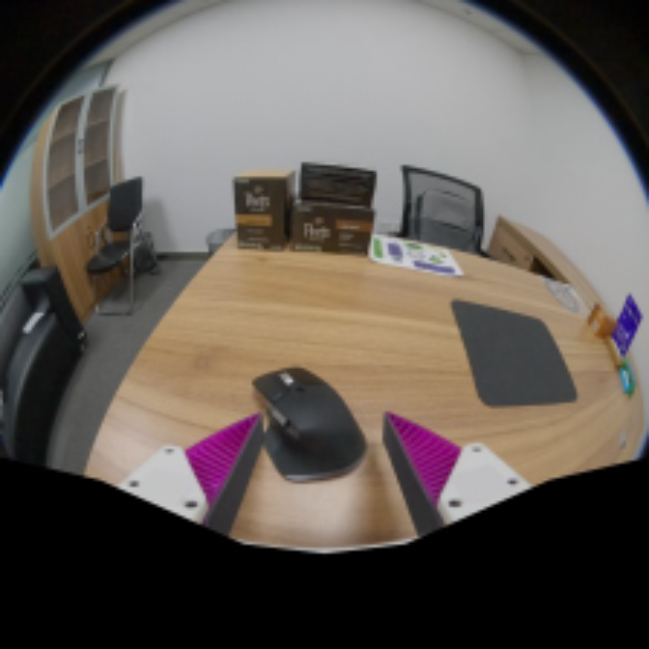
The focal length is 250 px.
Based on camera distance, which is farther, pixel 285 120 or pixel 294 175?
pixel 285 120

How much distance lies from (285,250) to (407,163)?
1.365 meters

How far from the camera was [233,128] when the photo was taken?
121.4 centimetres

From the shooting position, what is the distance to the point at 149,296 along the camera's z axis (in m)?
1.483

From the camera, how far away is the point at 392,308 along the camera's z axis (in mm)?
364

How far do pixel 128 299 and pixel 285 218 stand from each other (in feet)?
5.592

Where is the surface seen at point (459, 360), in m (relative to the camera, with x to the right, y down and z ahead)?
(0.175, 0.049, 0.296)

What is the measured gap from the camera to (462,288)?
0.429m

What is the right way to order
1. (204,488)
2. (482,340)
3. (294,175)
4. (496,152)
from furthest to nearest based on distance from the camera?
(496,152)
(294,175)
(482,340)
(204,488)

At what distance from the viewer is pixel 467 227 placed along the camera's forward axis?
0.871 meters

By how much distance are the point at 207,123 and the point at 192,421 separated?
1878 millimetres

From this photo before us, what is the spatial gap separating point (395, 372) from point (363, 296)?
0.140 metres

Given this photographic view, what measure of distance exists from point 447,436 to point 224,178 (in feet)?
6.124

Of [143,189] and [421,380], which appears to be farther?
[143,189]

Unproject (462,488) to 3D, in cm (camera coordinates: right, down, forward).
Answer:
(5.0, 6.1, 6.7)

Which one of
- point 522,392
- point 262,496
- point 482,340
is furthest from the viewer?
point 482,340

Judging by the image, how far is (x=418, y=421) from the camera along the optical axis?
23.2cm

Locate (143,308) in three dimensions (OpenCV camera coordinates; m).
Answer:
(-1.226, -0.100, 1.388)

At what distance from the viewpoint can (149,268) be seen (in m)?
1.726

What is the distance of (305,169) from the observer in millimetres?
378

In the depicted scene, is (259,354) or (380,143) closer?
(259,354)

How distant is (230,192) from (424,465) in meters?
1.881

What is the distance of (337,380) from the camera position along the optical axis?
0.868 feet
